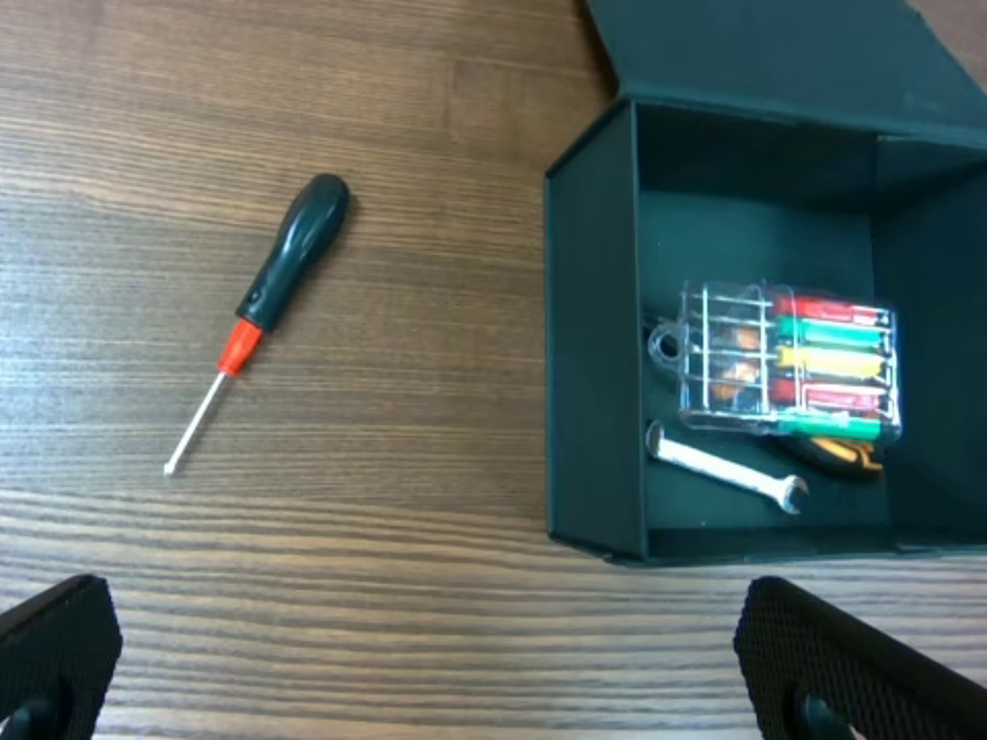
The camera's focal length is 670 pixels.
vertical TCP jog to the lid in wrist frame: Up: 2.6 inches
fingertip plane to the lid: 10.3 inches
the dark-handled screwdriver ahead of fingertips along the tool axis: 8.5 inches
